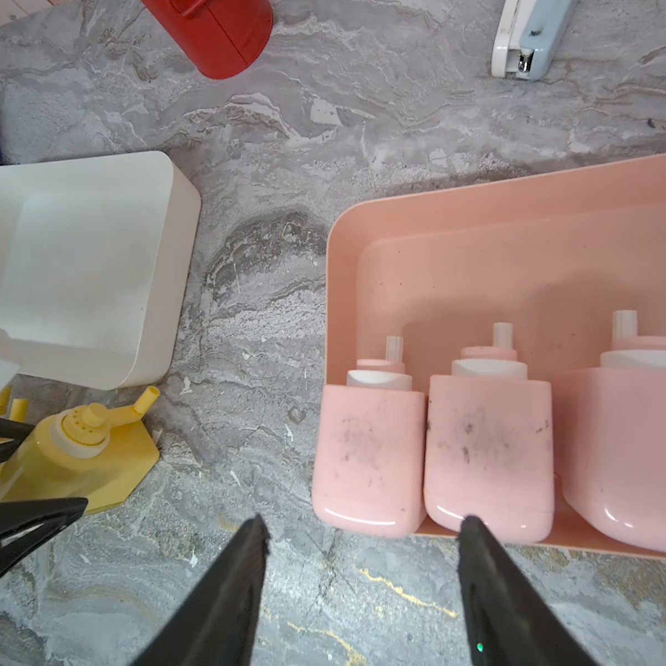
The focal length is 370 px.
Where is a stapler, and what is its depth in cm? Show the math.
Pixel: (531, 26)
Edge pixels: (497, 29), (558, 44)
Span in pixels = √((558 − 497)² + (44 − 29)²) = 63 px
Physical span ≈ 4.0 cm
Distance = focal length × physical span ÷ span in pixels = 370 × 4.0 ÷ 63 = 23.5 cm
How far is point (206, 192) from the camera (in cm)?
34.0
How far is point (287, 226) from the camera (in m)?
0.308
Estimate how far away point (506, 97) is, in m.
0.269
